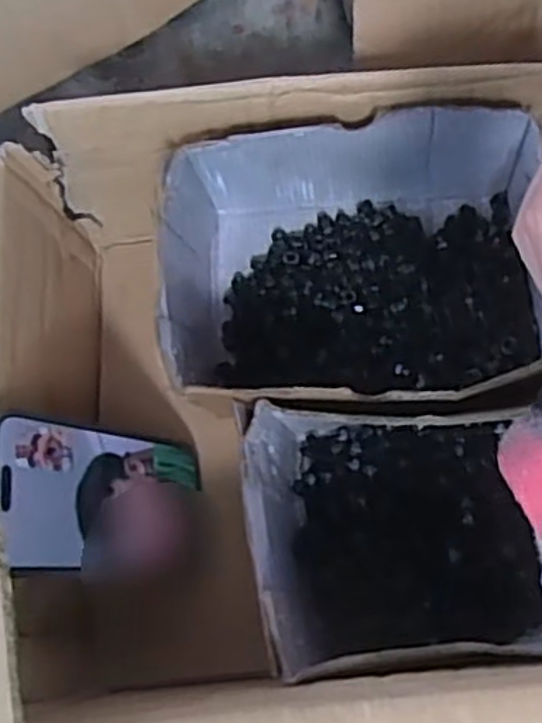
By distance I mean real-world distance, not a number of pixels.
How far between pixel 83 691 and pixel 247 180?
30.0 centimetres

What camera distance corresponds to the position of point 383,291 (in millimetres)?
499

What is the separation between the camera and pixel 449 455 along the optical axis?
1.551 ft

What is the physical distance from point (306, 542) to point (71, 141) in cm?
26.1

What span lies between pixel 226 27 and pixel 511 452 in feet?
1.66

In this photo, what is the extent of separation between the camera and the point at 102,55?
2.034 feet

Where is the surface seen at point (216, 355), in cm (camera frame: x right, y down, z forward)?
(-3.3, -0.5, 52.7)

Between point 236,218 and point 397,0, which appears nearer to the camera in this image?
point 397,0

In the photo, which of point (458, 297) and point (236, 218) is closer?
point (458, 297)

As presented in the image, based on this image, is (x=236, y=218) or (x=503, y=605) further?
(x=236, y=218)

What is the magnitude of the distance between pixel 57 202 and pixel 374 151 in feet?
0.63

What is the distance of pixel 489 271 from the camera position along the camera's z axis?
0.49 meters

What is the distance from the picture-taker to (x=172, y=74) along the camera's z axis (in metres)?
0.61

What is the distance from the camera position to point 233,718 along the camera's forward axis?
0.35 m

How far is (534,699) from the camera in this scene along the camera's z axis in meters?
0.33

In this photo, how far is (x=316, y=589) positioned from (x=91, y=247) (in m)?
0.25

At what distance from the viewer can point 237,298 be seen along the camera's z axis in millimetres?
517

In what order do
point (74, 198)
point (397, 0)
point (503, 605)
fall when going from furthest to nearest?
point (74, 198)
point (397, 0)
point (503, 605)

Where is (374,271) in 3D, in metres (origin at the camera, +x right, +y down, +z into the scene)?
(0.064, -0.055, 0.505)

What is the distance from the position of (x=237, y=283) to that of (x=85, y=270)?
0.10 metres

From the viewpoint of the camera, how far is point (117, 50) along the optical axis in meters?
0.62

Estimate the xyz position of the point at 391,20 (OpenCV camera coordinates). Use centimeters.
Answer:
(7.2, -20.6, 48.0)

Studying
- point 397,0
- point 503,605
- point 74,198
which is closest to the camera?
point 503,605
